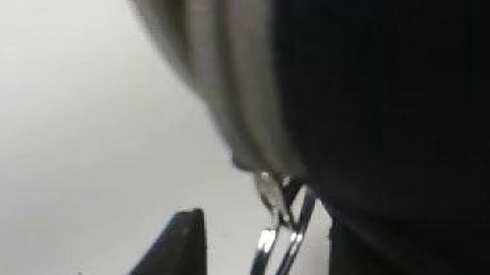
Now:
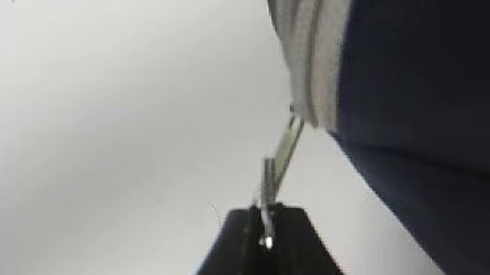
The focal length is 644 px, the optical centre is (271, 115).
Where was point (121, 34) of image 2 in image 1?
[56, 68]
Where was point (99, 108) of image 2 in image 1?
[21, 156]
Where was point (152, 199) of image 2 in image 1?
[73, 273]
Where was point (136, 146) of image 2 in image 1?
[60, 205]
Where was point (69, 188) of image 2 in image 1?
out of view
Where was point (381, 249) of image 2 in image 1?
out of view
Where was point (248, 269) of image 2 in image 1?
on the gripper
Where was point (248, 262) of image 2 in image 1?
on the gripper
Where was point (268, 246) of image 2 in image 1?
on the gripper
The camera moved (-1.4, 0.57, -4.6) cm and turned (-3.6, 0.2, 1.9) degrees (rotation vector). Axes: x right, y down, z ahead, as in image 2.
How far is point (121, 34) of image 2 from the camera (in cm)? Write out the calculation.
In image 1: (56, 68)
Lens distortion: small
Without the rotation = (56, 68) rotated by (3.6, -0.2, -1.9) degrees = (50, 34)
Shift in x = 50 − 121 = -71 px
Pixels from centre = 50 − 271 = -221 px
Depth = (focal length × move right − pixels from centre × move ahead) / shift = (644 × (-1.4) − (-221) × (-4.6)) / (-71) = (-901.6 − 1016.6) / (-71) = -1918.2 / (-71) = 27.0 cm
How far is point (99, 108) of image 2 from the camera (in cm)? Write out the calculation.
In image 1: (21, 156)
Lens distortion: small
Without the rotation = (21, 156) rotated by (3.6, -0.2, -1.9) degrees = (20, 124)
Shift in x = 20 − 99 = -79 px
Pixels from centre = 20 − 271 = -251 px
Depth = (focal length × move right − pixels from centre × move ahead) / shift = (644 × (-1.4) − (-251) × (-4.6)) / (-79) = (-901.6 − 1154.6) / (-79) = -2056.2 / (-79) = 26.0 cm
